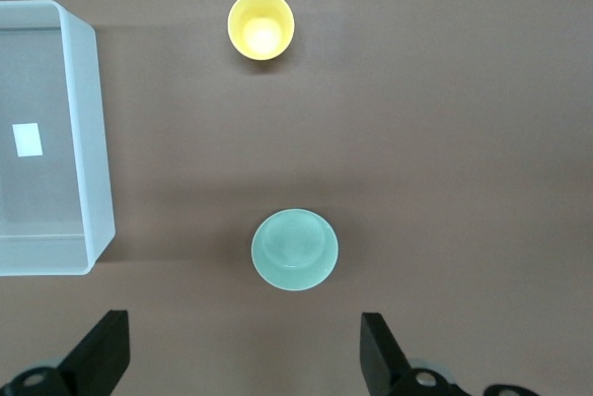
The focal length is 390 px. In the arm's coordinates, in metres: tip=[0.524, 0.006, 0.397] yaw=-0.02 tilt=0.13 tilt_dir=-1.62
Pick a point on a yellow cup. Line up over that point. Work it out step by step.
Yellow cup: pixel (261, 17)
Going straight down, the gripper lands at: (265, 151)
Error right in the picture ≈ -0.002 m
Error up in the picture ≈ 0.181 m
Picture right, in the arm's axes = (cos(yaw), sin(yaw)) = (cos(-0.02), sin(-0.02)) = (1.000, -0.020)
Picture up, in the arm's axes = (-sin(yaw), cos(yaw)) = (0.020, 1.000)
Move = error right × picture right + error up × picture up = -0.002 × (1.000, -0.020) + 0.181 × (0.020, 1.000) = (0.002, 0.181) m
Target = tip + move = (0.524, 0.006) + (0.002, 0.181) = (0.526, 0.187) m
Length of the move = √(0.002² + 0.181²) = 0.181 m
Lined up before the move (within 0.02 m)? 0.181 ≥ 0.02, so no
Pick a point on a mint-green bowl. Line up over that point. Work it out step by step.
Mint-green bowl: pixel (294, 249)
Going straight down, the gripper lands at: (265, 151)
Error right in the picture ≈ 0.040 m
Error up in the picture ≈ -0.149 m
Picture right, in the arm's axes = (cos(yaw), sin(yaw)) = (cos(-0.02), sin(-0.02)) = (1.000, -0.020)
Picture up, in the arm's axes = (-sin(yaw), cos(yaw)) = (0.020, 1.000)
Move = error right × picture right + error up × picture up = 0.040 × (1.000, -0.020) + (-0.149) × (0.020, 1.000) = (0.037, -0.150) m
Target = tip + move = (0.524, 0.006) + (0.037, -0.150) = (0.561, -0.144) m
Length of the move = √(0.037² + (-0.150)²) = 0.154 m
Lined up before the move (within 0.02 m)? 0.154 ≥ 0.02, so no
